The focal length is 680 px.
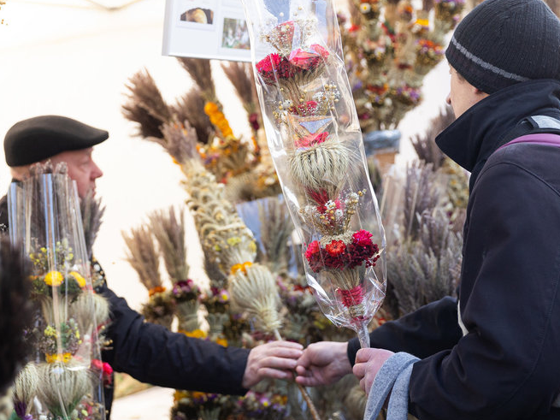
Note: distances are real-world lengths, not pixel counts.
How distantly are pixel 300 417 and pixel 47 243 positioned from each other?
140 cm

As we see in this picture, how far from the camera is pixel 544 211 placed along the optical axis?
1.16 m

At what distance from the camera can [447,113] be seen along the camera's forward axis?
10.5ft

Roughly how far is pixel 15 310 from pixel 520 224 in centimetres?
81

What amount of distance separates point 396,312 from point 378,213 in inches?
28.7

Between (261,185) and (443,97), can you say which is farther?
(443,97)

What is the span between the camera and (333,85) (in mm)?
1571

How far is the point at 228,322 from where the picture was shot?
2.65 meters

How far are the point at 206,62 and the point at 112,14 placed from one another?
42.3 inches

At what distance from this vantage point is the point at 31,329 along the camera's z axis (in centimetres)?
147

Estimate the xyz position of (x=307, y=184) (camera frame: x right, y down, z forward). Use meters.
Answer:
(0.06, -0.06, 1.53)

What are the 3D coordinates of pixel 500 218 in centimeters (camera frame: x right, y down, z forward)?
(38, 1, 117)

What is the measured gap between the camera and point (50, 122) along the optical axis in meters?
2.21

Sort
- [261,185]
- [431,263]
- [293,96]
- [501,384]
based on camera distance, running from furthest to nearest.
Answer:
[261,185], [431,263], [293,96], [501,384]

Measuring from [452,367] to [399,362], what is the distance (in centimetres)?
16

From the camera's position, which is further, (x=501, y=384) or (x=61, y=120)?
(x=61, y=120)

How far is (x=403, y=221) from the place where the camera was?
2.52m

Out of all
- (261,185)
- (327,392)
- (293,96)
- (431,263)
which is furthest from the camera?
(261,185)

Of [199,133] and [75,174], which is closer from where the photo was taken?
[75,174]

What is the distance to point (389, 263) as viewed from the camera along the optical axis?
2224 mm

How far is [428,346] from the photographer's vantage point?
69.0 inches

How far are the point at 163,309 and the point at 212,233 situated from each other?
48 centimetres

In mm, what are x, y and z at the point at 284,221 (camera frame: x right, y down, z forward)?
(17, 48, 2707)
